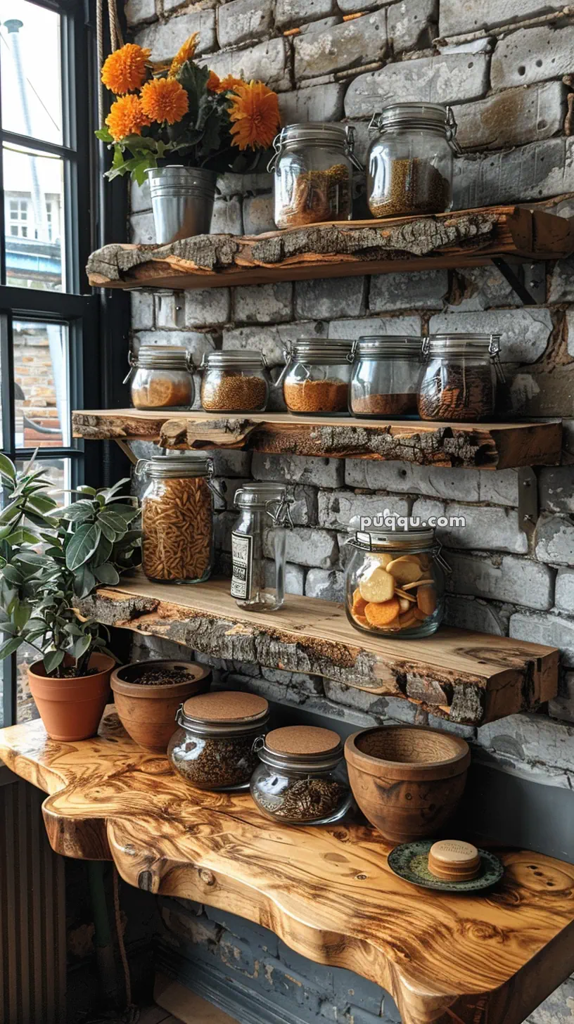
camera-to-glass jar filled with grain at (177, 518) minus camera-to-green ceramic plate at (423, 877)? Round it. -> Around 1 foot, I think.
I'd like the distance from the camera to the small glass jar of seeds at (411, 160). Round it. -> Close to 6 feet.
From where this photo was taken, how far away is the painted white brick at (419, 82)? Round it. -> Estimated at 6 feet.
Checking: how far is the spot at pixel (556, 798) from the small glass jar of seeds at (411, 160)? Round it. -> 3 feet or so.
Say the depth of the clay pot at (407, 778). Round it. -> Close to 6 feet.
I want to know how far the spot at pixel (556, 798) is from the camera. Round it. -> Approximately 6 feet.
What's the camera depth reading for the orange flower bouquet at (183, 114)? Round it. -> The camera is 6 feet from the orange flower bouquet at (183, 114).
